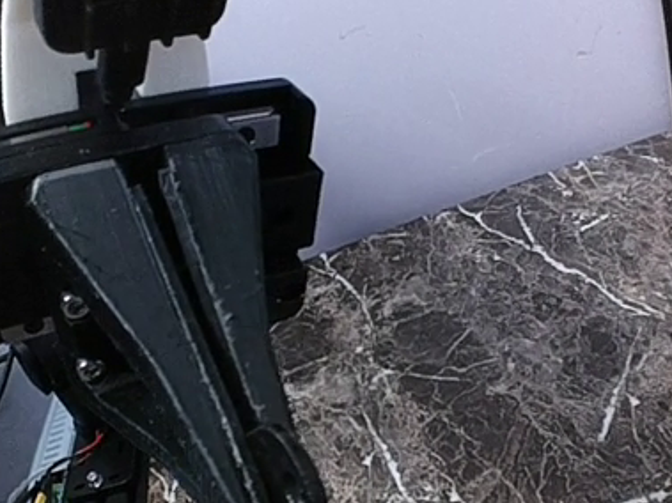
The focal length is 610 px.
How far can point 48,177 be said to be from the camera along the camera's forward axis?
0.360ft

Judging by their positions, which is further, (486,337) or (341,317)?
(341,317)

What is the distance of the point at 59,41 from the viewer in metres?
0.10

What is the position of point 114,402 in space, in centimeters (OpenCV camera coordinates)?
(-5.1, 3.4, 13.0)

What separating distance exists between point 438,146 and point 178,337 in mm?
632

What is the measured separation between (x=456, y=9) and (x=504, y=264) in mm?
295

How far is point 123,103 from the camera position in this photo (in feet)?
0.42

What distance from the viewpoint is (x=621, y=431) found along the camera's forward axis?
0.35 m

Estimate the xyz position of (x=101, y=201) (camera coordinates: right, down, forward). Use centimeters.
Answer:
(-4.4, -1.0, 11.0)

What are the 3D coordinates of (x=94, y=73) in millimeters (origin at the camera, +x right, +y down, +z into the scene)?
(-55, -42, 129)

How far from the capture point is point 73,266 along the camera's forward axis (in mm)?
105

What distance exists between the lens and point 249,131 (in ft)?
0.50

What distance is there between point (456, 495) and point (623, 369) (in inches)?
6.03

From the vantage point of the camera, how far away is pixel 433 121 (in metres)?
0.69

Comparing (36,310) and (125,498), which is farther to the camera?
(125,498)

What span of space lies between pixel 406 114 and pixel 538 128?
17.2cm

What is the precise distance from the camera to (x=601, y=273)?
494 millimetres

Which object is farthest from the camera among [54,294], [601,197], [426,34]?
[426,34]

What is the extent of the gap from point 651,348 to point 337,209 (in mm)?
399

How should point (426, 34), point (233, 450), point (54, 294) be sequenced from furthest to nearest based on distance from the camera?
point (426, 34), point (54, 294), point (233, 450)

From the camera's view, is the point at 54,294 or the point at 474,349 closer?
the point at 54,294

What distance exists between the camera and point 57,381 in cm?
43.7

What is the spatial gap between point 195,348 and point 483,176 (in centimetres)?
66.7
